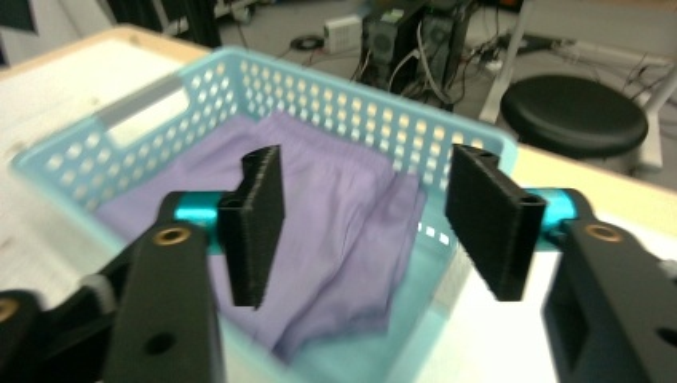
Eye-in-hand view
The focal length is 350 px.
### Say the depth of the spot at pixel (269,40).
The depth is 2.122 m.

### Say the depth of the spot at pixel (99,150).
The depth is 0.282 m.

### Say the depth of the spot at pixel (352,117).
The depth is 0.312 m.

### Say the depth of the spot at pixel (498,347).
The depth is 0.226 m.

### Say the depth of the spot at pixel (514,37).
The depth is 1.470 m.

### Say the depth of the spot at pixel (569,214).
The depth is 0.080 m.

